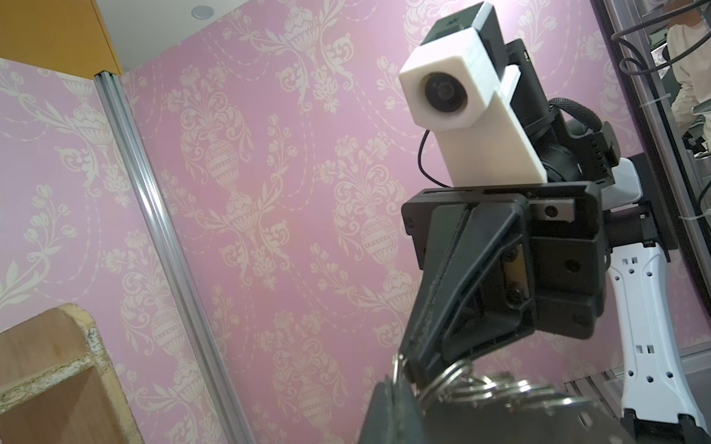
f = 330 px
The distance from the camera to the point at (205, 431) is 0.777m.
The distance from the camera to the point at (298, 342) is 0.780m.
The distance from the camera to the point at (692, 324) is 0.543m.
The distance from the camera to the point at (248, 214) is 0.776m.
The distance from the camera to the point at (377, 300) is 0.716m.
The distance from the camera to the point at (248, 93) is 0.741m.
